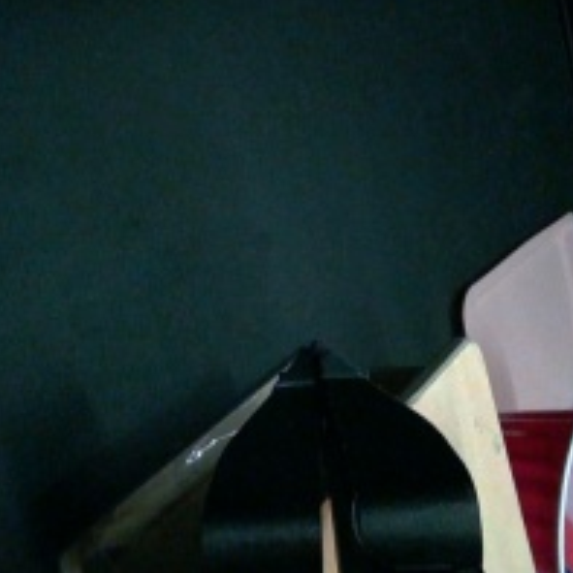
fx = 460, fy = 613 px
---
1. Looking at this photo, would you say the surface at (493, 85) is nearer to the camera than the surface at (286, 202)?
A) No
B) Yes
A) No
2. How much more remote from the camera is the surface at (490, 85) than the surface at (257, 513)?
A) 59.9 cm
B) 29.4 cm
B) 29.4 cm
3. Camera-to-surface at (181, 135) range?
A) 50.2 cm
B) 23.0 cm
B) 23.0 cm
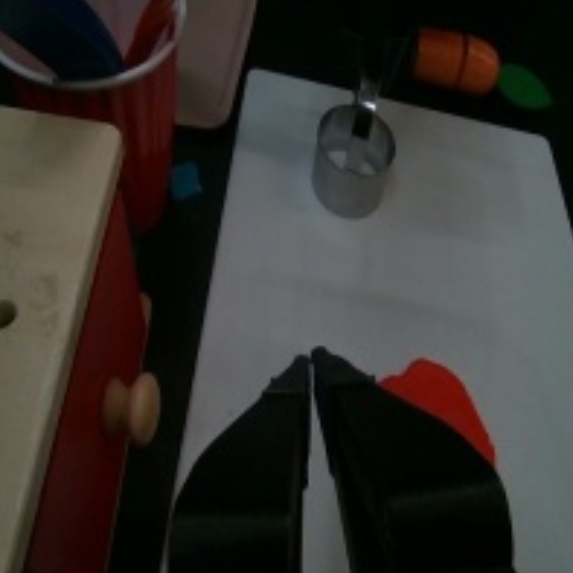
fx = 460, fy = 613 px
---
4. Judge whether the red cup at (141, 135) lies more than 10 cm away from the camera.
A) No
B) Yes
B) Yes
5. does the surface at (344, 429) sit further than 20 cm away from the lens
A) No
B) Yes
A) No
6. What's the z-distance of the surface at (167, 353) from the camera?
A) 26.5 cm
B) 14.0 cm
A) 26.5 cm
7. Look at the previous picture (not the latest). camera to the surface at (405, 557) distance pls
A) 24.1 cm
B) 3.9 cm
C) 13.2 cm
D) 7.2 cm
D) 7.2 cm
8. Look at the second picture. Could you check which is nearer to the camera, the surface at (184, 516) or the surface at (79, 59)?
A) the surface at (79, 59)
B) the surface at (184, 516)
B) the surface at (184, 516)
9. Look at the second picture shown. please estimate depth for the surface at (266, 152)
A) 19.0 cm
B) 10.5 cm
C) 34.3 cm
C) 34.3 cm
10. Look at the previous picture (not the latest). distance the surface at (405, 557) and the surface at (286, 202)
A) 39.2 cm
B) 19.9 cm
B) 19.9 cm
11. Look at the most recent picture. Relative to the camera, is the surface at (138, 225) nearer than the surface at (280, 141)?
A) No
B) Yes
B) Yes
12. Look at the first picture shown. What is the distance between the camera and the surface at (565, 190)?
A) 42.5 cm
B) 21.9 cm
A) 42.5 cm
